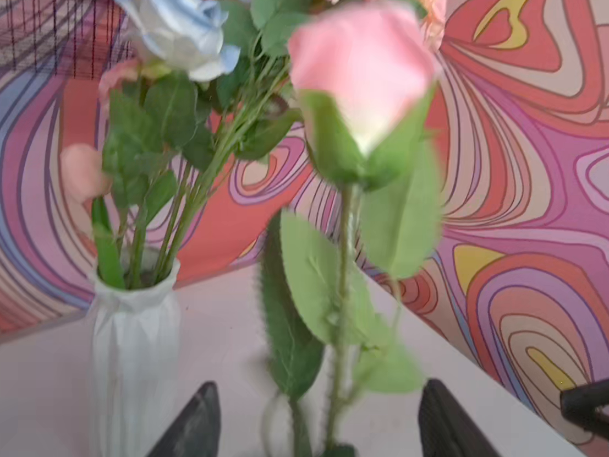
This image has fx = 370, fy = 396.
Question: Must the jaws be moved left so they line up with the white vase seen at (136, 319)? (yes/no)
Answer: Yes

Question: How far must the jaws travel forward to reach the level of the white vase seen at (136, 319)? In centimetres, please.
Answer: 16.6 cm

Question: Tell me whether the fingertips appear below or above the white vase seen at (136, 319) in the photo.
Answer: Below

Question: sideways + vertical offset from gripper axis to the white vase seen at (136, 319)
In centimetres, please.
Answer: 15.1 cm to the left / 13.7 cm down

